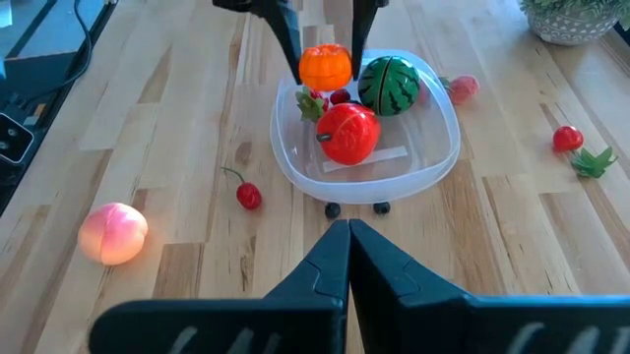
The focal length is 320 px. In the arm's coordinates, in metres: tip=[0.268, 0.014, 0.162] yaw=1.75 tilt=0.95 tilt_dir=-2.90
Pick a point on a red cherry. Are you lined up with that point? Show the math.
Red cherry: pixel (248, 195)
Going straight down, the gripper lands at: (352, 323)
Error right in the picture ≈ -0.094 m
Error up in the picture ≈ 0.110 m
Picture right, in the arm's axes = (cos(yaw), sin(yaw)) = (cos(1.75), sin(1.75)) = (-0.178, 0.984)
Picture up, in the arm's axes = (-sin(yaw), cos(yaw)) = (-0.984, -0.178)
Move = error right × picture right + error up × picture up = -0.094 × (-0.178, 0.984) + 0.110 × (-0.984, -0.178) = (-0.092, -0.112) m
Target = tip + move = (0.268, 0.014) + (-0.092, -0.112) = (0.176, -0.098) m
Length of the move = √((-0.092)² + (-0.112)²) = 0.145 m
Lined up (within 0.02 m)? 0.145 ≥ 0.02, so no
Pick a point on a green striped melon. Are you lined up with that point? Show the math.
Green striped melon: pixel (389, 85)
Going straight down, the gripper lands at: (352, 323)
Error right in the picture ≈ 0.049 m
Error up in the picture ≈ 0.218 m
Picture right, in the arm's axes = (cos(yaw), sin(yaw)) = (cos(1.75), sin(1.75)) = (-0.178, 0.984)
Picture up, in the arm's axes = (-sin(yaw), cos(yaw)) = (-0.984, -0.178)
Move = error right × picture right + error up × picture up = 0.049 × (-0.178, 0.984) + 0.218 × (-0.984, -0.178) = (-0.223, 0.009) m
Target = tip + move = (0.268, 0.014) + (-0.223, 0.009) = (0.045, 0.023) m
Length of the move = √((-0.223)² + 0.009²) = 0.223 m
Lined up (within 0.02 m)? 0.223 ≥ 0.02, so no
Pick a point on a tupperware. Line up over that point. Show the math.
Tupperware: pixel (433, 162)
Going straight down, the gripper lands at: (352, 323)
Error right in the picture ≈ 0.090 m
Error up in the picture ≈ 0.151 m
Picture right, in the arm's axes = (cos(yaw), sin(yaw)) = (cos(1.75), sin(1.75)) = (-0.178, 0.984)
Picture up, in the arm's axes = (-sin(yaw), cos(yaw)) = (-0.984, -0.178)
Move = error right × picture right + error up × picture up = 0.090 × (-0.178, 0.984) + 0.151 × (-0.984, -0.178) = (-0.165, 0.062) m
Target = tip + move = (0.268, 0.014) + (-0.165, 0.062) = (0.103, 0.076) m
Length of the move = √((-0.165)² + 0.062²) = 0.176 m
Already lined up (within 0.02 m)? 0.176 ≥ 0.02, so no
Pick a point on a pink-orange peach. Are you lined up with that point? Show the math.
Pink-orange peach: pixel (113, 233)
Going straight down, the gripper lands at: (352, 323)
Error right in the picture ≈ -0.200 m
Error up in the picture ≈ 0.065 m
Picture right, in the arm's axes = (cos(yaw), sin(yaw)) = (cos(1.75), sin(1.75)) = (-0.178, 0.984)
Picture up, in the arm's axes = (-sin(yaw), cos(yaw)) = (-0.984, -0.178)
Move = error right × picture right + error up × picture up = -0.200 × (-0.178, 0.984) + 0.065 × (-0.984, -0.178) = (-0.028, -0.208) m
Target = tip + move = (0.268, 0.014) + (-0.028, -0.208) = (0.240, -0.194) m
Length of the move = √((-0.028)² + (-0.208)²) = 0.210 m
Lined up (within 0.02 m)? 0.210 ≥ 0.02, so no
